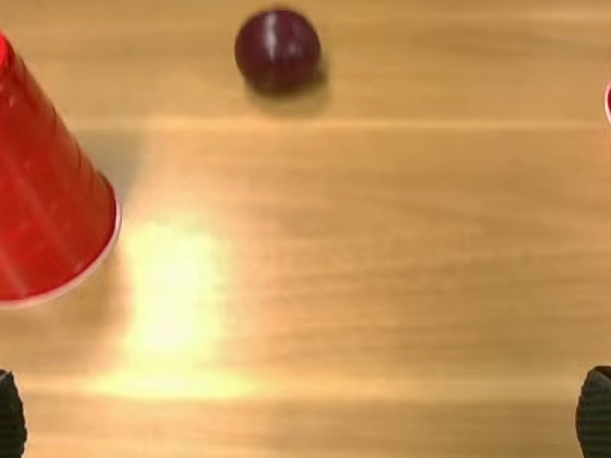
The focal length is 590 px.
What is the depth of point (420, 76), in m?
0.39
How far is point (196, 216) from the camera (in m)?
0.32
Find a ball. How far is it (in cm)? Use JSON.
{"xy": [277, 44], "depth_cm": 34.4}
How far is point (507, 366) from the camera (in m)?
0.27
